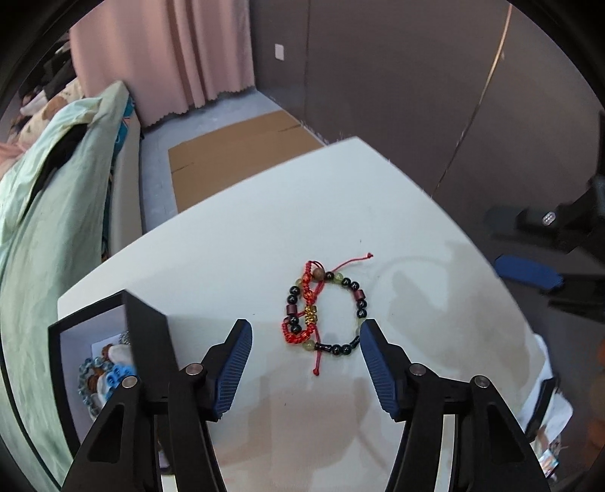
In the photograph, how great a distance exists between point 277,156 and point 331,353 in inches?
35.93

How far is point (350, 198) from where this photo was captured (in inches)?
8.61

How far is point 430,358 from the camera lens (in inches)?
5.94

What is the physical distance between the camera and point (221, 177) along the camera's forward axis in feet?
2.78

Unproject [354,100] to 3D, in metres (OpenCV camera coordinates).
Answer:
(0.172, -0.556, 0.644)

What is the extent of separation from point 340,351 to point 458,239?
161 mm

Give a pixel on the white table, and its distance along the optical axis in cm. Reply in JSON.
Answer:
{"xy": [227, 242], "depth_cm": 19.6}

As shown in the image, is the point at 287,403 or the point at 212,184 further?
the point at 212,184

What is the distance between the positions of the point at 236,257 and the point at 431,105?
1.920 feet

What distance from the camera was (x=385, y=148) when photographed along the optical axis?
2.138 ft

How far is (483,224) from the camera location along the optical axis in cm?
45.2

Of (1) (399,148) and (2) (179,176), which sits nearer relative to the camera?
(1) (399,148)

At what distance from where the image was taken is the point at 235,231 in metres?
0.20

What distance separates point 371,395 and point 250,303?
0.11 m

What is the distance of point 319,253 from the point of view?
0.629 ft

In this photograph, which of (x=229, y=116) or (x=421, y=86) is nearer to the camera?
(x=421, y=86)

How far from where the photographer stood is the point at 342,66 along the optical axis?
0.58 meters

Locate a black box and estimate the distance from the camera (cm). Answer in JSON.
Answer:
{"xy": [148, 333], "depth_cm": 12.2}

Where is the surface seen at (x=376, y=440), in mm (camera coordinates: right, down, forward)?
(51, 127, 125)

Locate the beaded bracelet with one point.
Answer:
[327,313]
